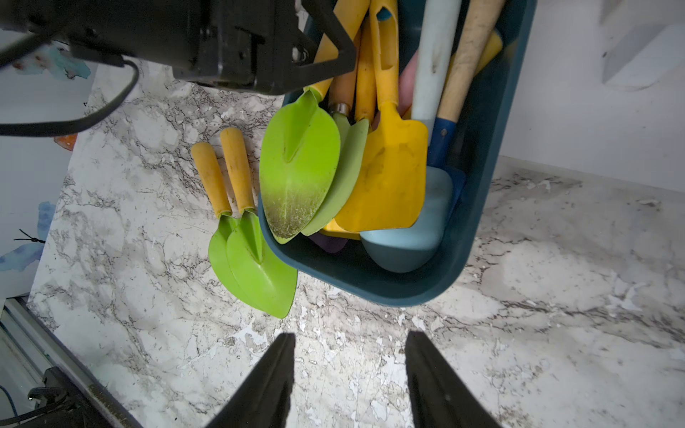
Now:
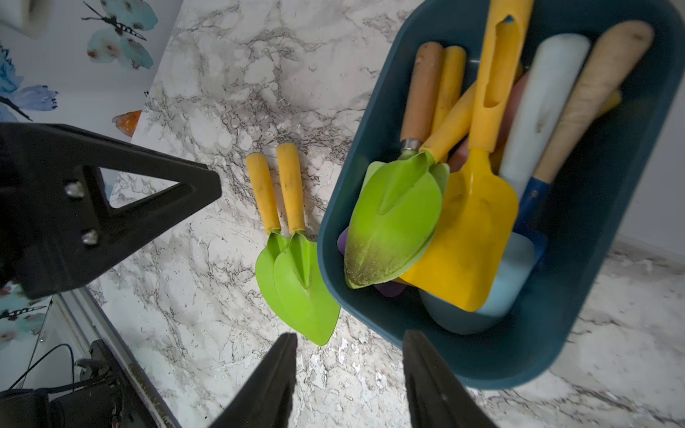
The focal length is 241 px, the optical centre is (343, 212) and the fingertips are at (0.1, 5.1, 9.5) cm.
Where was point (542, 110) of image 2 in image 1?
[434, 53]
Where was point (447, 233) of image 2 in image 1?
[378, 178]
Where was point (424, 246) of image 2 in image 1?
[339, 179]
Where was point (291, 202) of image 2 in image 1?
[237, 182]
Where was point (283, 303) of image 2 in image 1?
[240, 283]
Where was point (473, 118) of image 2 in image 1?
[376, 79]
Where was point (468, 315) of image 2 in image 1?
[405, 252]
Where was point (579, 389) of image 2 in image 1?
[506, 304]
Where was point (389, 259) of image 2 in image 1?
[310, 200]
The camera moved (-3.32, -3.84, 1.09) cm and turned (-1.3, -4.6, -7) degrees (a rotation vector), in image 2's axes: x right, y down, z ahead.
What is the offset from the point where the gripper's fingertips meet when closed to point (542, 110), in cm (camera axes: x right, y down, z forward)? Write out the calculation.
In image 1: (434, 53)
Lens distortion: small
Without the rotation = (434, 53) rotated by (1.3, 4.6, 7) degrees = (479, 53)
Parallax in x = 479 - 542 = -63 px
Pixels from centre = 479 - 343 = 136 px
Depth = (focal length × move right - pixels from centre × move ahead) / parallax = (241 × (-3.32) - 136 × 1.09) / (-63) = (-800.12 - 148.24) / (-63) = -948.36 / (-63) = 15.1 cm
Right of the camera ≈ 12.5 cm
Down from the camera ≈ -6.0 cm
From the fingertips = (right, down, depth) - fingertips = (12.5, -6.0, 15.1) - (0.1, 5.1, 9.5) = (12.4, -11.1, 5.6) cm
Between the fingers? no
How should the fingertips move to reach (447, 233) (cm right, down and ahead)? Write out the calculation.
In image 1: (378, 178)
Lens distortion: small
Without the rotation = (378, 178) rotated by (1.3, 4.6, 7) degrees = (402, 178)
Parallax in y = 178 - 233 = -55 px
Pixels from centre = 178 - 212 = -34 px
Depth = (focal length × move down - pixels from centre × move ahead) / parallax = (241 × (-3.84) - (-34) × 1.09) / (-55) = (-925.44 - (-37.06)) / (-55) = -888.38 / (-55) = 16.2 cm
Right of the camera = (x - centre x) × depth / focal length = (447 - 343) × 16.2 / 241 = 7.0 cm
Down from the camera = (y - centre y) × depth / focal length = (233 - 212) × 16.2 / 241 = 1.4 cm
From the fingertips = (right, down, depth) - fingertips = (7.0, 1.4, 16.2) - (0.1, 5.1, 9.5) = (6.9, -3.7, 6.7) cm
Between the fingers? no
